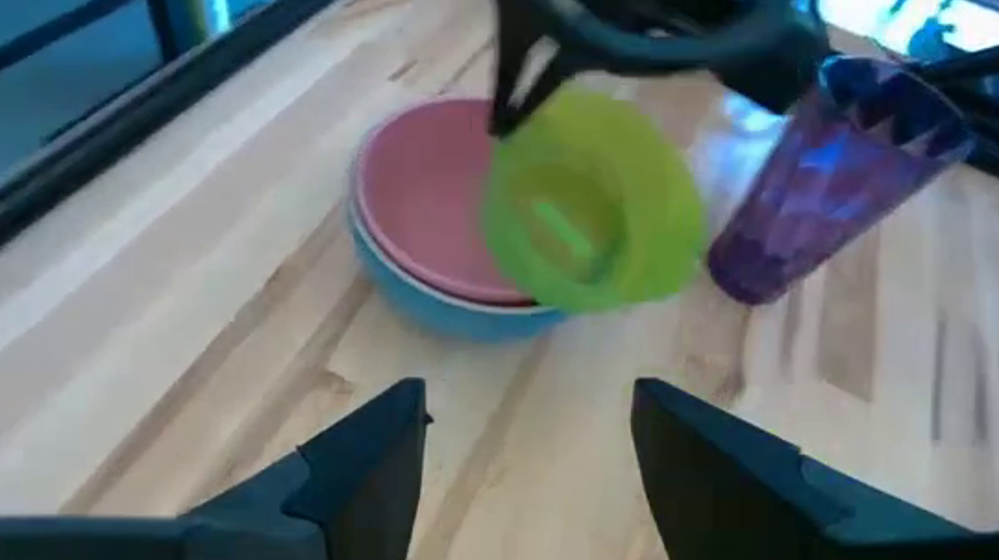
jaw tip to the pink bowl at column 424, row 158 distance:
30.0 centimeters
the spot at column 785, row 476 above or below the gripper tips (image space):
below
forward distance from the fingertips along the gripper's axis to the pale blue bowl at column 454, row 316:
20.7 centimeters
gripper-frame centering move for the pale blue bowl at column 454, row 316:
2.3 centimeters to the left / 6.0 centimeters down
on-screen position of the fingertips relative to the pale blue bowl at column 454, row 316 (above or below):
below
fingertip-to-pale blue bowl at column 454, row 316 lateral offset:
2.3 centimeters to the left
